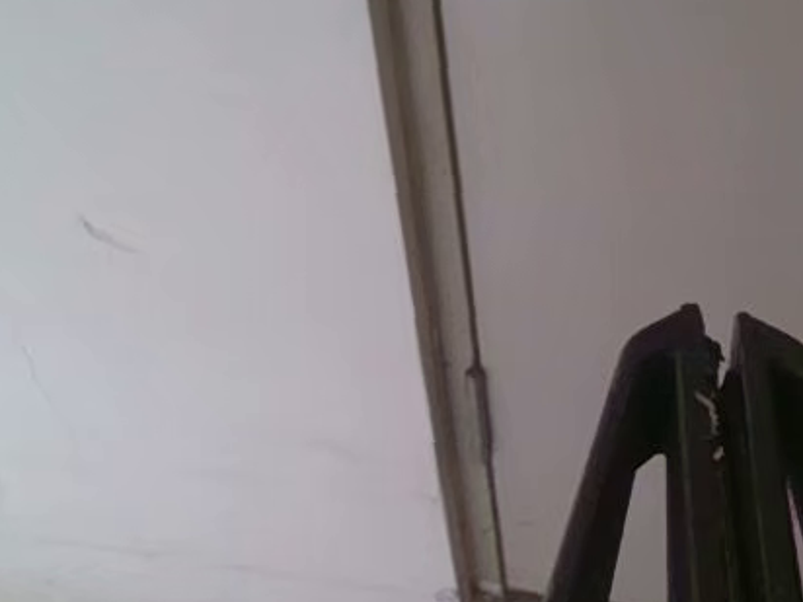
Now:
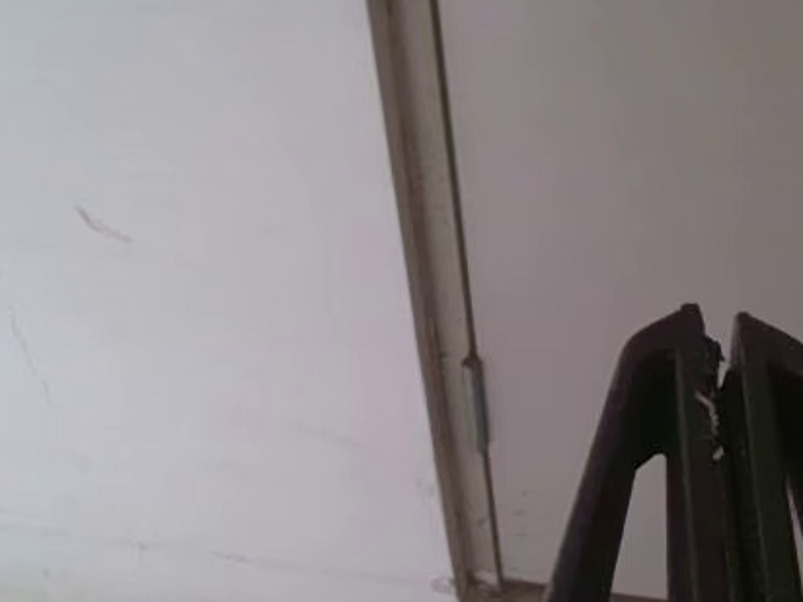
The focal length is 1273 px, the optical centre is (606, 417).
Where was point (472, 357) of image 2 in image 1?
[476, 367]
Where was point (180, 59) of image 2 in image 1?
[179, 68]
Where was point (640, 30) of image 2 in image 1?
[646, 39]
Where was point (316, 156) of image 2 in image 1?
[318, 166]
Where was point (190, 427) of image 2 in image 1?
[191, 436]
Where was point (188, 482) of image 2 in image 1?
[189, 491]
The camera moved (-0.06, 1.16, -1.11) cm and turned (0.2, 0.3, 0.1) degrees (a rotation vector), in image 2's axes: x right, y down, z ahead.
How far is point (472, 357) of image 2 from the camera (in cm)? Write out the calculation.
Match in image 1: (476, 367)
Lens distortion: small
Without the rotation = (476, 367) rotated by (-0.2, -0.3, -0.1) degrees = (469, 372)
Disparity in y = 372 − 357 = 15 px
Pixels from centre = 372 − 417 = -45 px
Depth = (focal length × move down − pixels from centre × move ahead) / disparity = (1273 × 1.16 − (-45) × (-1.11)) / 15 = (1476.68 − 49.95) / 15 = 1426.73 / 15 = 95.1 cm
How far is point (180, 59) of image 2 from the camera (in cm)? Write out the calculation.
Match in image 1: (179, 68)
Lens distortion: small
Without the rotation = (179, 68) rotated by (-0.2, -0.3, -0.1) degrees = (171, 73)
Disparity in y = 73 − 59 = 14 px
Pixels from centre = 73 − 417 = -344 px
Depth = (focal length × move down − pixels from centre × move ahead) / disparity = (1273 × 1.16 − (-344) × (-1.11)) / 14 = (1476.68 − 381.84) / 14 = 1094.84 / 14 = 78.2 cm
